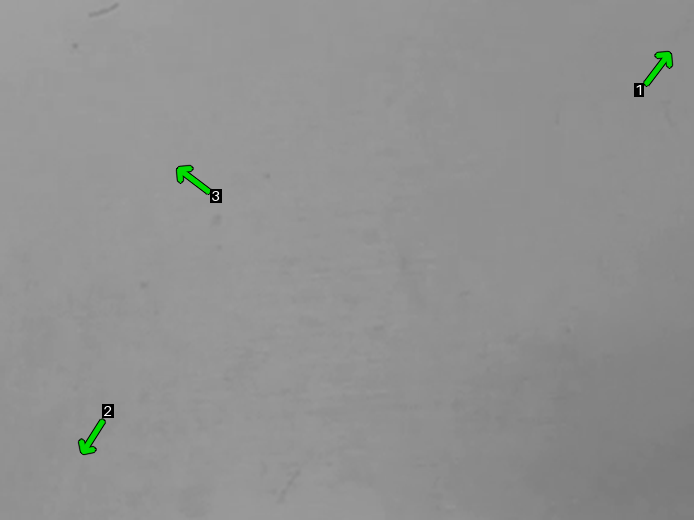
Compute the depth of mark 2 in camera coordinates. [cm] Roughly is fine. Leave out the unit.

35

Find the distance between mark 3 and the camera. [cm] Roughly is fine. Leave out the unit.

37

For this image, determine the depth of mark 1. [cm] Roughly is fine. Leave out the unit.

33

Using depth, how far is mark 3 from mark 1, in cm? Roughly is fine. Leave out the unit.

19

